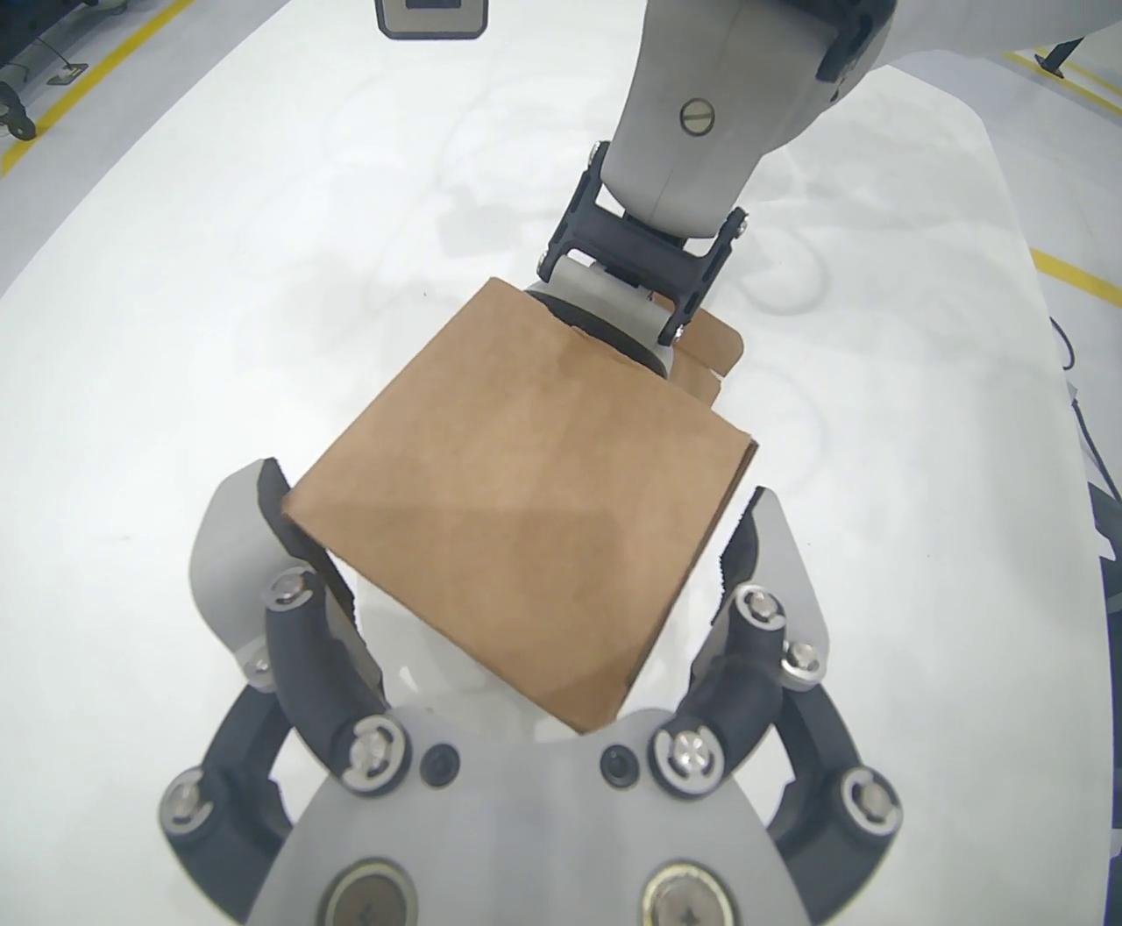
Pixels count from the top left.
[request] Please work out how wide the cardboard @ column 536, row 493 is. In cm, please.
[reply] about 8.8 cm
